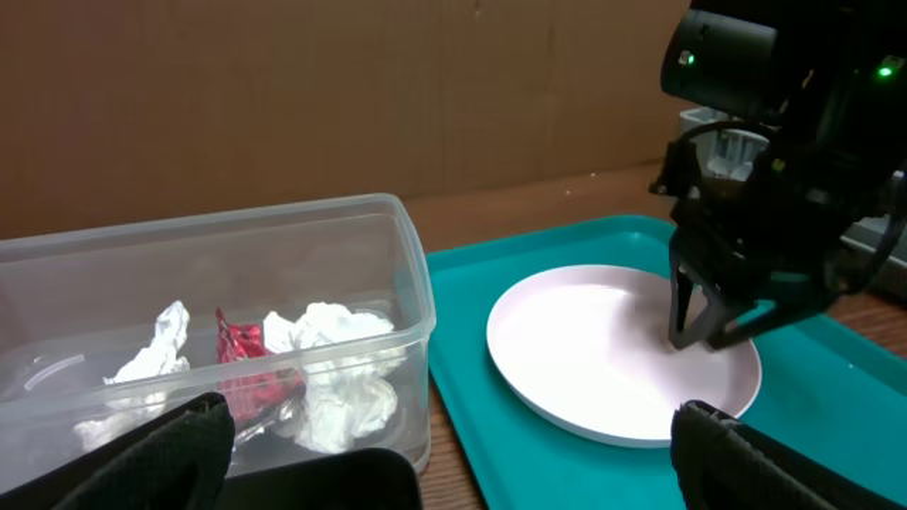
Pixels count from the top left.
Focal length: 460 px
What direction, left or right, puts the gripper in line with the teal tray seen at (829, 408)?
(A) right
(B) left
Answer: A
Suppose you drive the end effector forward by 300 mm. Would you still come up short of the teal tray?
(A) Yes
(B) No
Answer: B
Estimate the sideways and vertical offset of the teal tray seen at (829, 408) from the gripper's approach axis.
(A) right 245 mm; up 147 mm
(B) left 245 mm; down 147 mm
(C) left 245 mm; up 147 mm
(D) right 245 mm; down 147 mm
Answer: D
